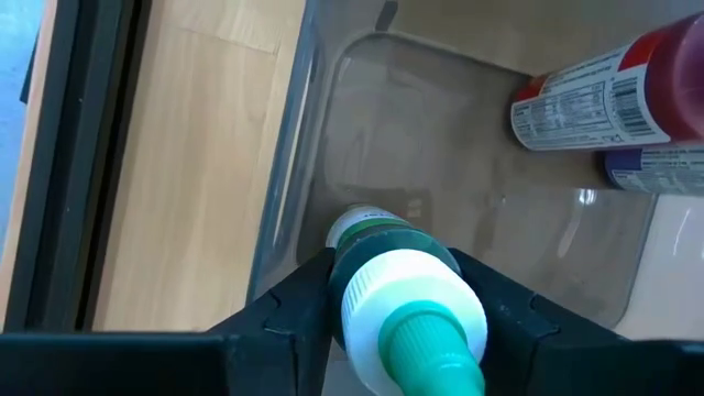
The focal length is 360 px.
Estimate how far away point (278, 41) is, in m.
0.142
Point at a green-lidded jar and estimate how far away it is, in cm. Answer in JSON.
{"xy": [411, 325], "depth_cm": 6.0}
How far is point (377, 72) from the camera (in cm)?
14.9
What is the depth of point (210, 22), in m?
0.137
